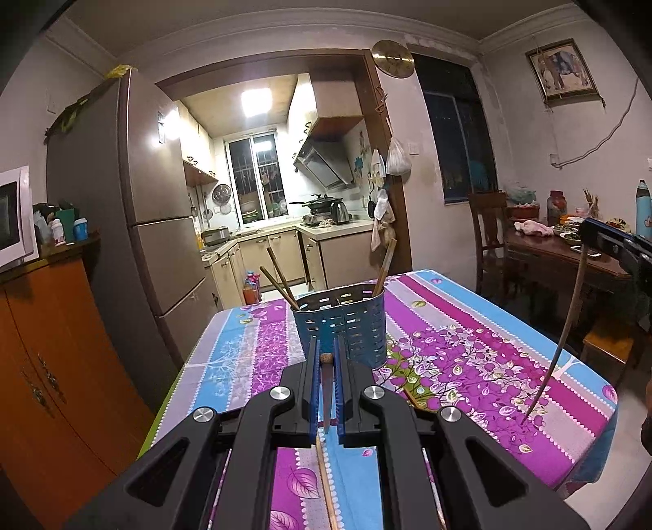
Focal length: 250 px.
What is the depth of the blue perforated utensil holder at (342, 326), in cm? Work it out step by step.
Actual size ≈ 14.9 cm
Opposite edges: (296, 329), (386, 325)
Size in the image = sqrt((386 - 296)^2 + (329 - 325)^2) = 90 px
Depth = focal length * actual size / size in the image = 250 * 14.9 / 90 = 41.4 cm
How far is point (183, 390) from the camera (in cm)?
42.5
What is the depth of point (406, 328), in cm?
53.3
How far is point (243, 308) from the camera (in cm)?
81.4
